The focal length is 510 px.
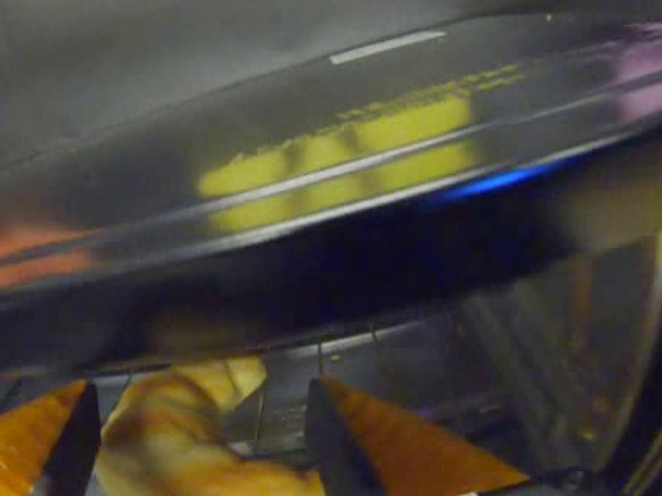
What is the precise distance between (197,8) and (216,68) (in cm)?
8.2

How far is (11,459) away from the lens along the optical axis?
0.281 feet

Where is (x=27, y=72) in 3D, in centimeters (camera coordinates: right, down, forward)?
(-35.5, -23.8, 47.7)

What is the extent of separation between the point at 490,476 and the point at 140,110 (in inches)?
21.30

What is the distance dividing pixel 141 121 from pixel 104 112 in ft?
0.16

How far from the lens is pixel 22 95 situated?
487 millimetres

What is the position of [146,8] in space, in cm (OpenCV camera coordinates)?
(-19.4, -30.5, 46.7)

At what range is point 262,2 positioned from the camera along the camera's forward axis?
1.567ft

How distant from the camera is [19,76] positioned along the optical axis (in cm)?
47.7

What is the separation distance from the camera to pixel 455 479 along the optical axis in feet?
0.30

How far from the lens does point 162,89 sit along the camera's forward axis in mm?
506

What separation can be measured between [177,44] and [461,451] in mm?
530

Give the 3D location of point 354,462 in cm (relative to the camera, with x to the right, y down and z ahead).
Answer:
(0.8, 5.4, 10.2)

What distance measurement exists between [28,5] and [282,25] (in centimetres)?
31.4

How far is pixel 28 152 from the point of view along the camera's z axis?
0.51 metres

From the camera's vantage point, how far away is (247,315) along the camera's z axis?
0.08 metres

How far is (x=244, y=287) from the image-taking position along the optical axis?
0.08 m
